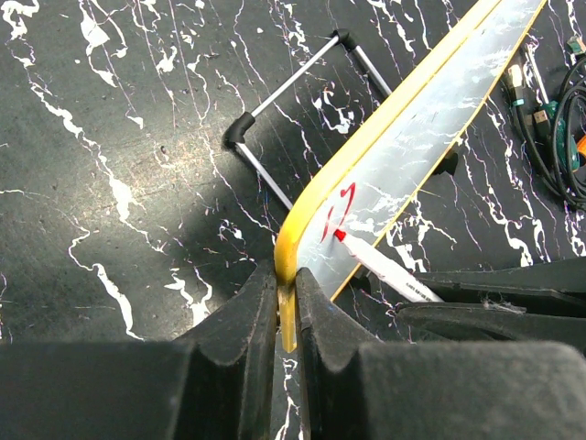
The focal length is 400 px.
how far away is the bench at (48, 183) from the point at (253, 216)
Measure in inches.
5.4 in
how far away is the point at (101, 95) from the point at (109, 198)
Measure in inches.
2.7 in
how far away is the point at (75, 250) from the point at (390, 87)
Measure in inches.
11.7 in
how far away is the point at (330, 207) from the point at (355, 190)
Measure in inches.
0.7 in
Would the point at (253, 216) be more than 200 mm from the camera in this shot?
yes
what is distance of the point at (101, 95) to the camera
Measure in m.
0.259 m
